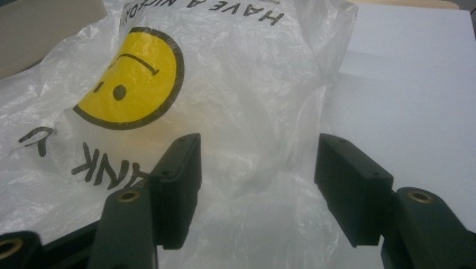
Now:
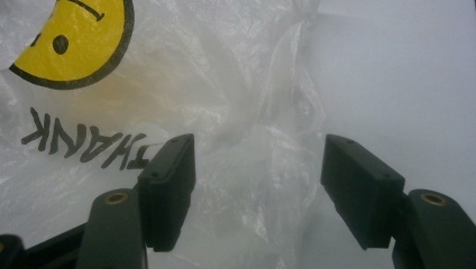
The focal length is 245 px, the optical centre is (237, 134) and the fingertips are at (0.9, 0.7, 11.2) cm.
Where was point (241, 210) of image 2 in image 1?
[272, 251]
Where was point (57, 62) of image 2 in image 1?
[114, 106]
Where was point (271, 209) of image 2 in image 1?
[297, 253]
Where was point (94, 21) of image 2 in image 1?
[150, 76]
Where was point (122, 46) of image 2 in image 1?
[171, 97]
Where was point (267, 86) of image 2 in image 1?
[293, 138]
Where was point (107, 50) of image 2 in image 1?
[158, 100]
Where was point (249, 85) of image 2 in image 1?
[278, 136]
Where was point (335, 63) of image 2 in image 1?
[354, 119]
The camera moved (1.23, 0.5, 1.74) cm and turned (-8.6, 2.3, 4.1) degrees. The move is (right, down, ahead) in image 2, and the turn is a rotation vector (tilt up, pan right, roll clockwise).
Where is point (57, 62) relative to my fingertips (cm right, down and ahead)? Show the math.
Same point in image 1: (114, 106)
Lens distortion: small
Without the rotation = (114, 106) rotated by (8.6, -2.3, -4.1) degrees = (95, 77)
Parallax in x = 95 - 57 = 38 px
Pixels from centre = 95 - 237 = -142 px
Depth = (focal length * move right - pixels from centre * move ahead) / parallax = (245 * 1.23 - (-142) * 1.74) / 38 = (301.35 - (-247.08)) / 38 = 548.43 / 38 = 14.4 cm
Right of the camera = (x - centre x) * depth / focal length = (57 - 237) * 14.4 / 245 = -10.6 cm
Down from the camera = (y - centre y) * depth / focal length = (62 - 134) * 14.4 / 245 = -4.2 cm
Offset = (right, down, depth) - fingertips = (-10.6, -4.2, 14.4) - (0.9, 0.7, 11.2) = (-11.5, -4.9, 3.2) cm
Between the fingers? no
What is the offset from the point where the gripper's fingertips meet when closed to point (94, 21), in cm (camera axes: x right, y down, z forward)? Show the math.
Same point in image 1: (150, 76)
Lens distortion: small
Without the rotation = (150, 76) rotated by (8.6, -2.3, -4.1) degrees = (129, 41)
Parallax in x = 129 - 94 = 35 px
Pixels from centre = 129 - 237 = -108 px
Depth = (focal length * move right - pixels from centre * move ahead) / parallax = (245 * 1.23 - (-108) * 1.74) / 35 = (301.35 - (-187.92)) / 35 = 489.27 / 35 = 14.0 cm
Right of the camera = (x - centre x) * depth / focal length = (94 - 237) * 14.0 / 245 = -8.2 cm
Down from the camera = (y - centre y) * depth / focal length = (21 - 134) * 14.0 / 245 = -6.5 cm
Offset = (right, down, depth) - fingertips = (-8.2, -6.5, 14.0) - (0.9, 0.7, 11.2) = (-9.1, -7.2, 2.8) cm
Between the fingers? no
